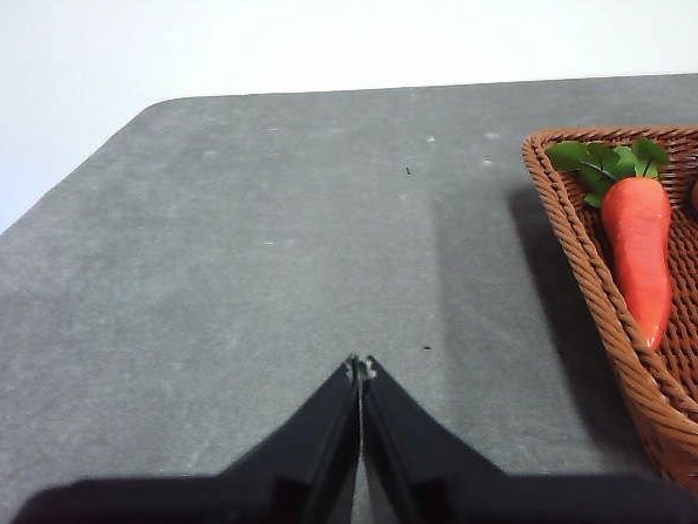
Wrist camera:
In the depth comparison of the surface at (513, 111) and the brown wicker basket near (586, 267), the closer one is the brown wicker basket near (586, 267).
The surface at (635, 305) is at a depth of twenty-eight centimetres.
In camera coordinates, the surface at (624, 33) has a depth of sixty-nine centimetres.
